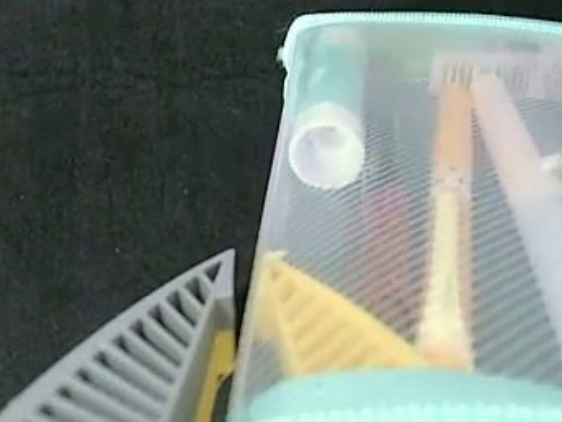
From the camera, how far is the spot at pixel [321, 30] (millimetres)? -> 259 millimetres
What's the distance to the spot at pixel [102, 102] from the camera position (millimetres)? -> 273 millimetres
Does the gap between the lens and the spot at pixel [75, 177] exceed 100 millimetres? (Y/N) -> Y
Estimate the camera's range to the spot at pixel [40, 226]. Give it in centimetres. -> 27.5 centimetres
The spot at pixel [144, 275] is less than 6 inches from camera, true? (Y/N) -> N
